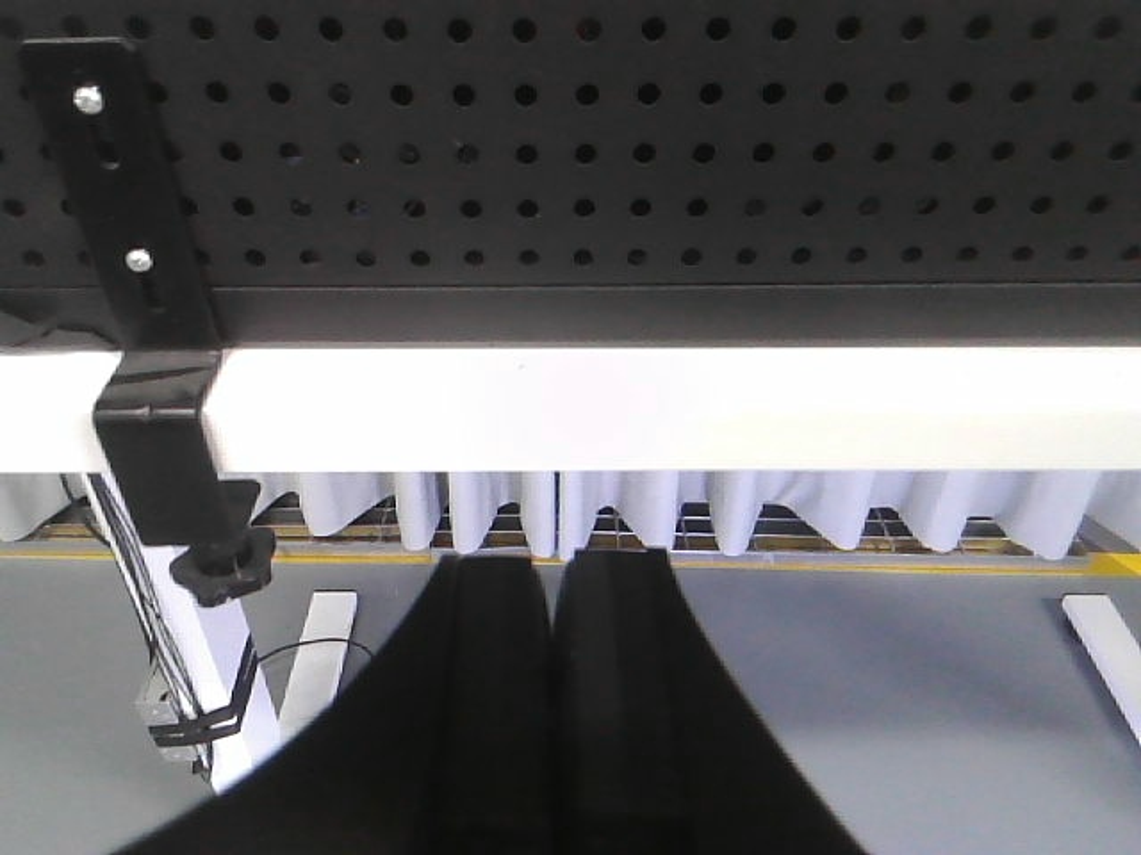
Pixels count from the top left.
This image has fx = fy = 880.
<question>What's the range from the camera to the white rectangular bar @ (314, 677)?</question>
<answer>116.0 cm</answer>
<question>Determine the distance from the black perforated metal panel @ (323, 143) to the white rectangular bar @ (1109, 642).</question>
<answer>133.3 cm</answer>
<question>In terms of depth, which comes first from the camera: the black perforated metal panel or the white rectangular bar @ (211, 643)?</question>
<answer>the black perforated metal panel</answer>
